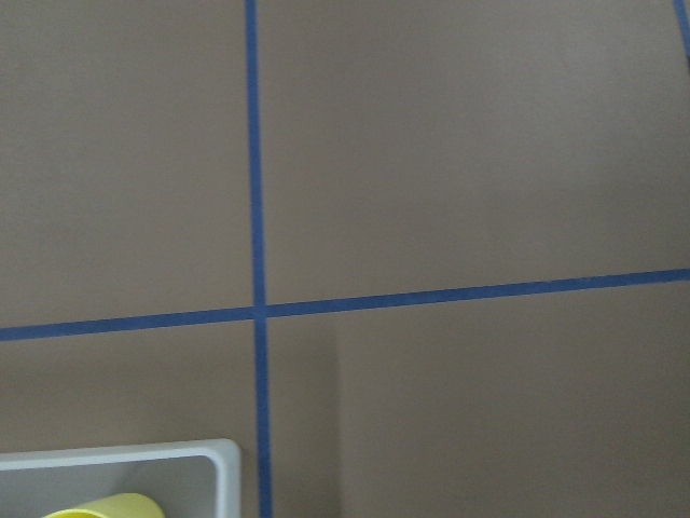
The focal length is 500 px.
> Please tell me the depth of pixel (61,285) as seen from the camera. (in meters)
Its depth is about 0.392 meters.
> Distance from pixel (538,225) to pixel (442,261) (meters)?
0.088 meters or so.
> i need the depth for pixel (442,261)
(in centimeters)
Approximately 40.9 centimeters.
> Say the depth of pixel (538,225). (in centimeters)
The camera is 41.8 centimeters from pixel (538,225).
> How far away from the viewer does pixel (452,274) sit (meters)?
Close to 0.407 meters.
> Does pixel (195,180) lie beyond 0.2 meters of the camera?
Yep
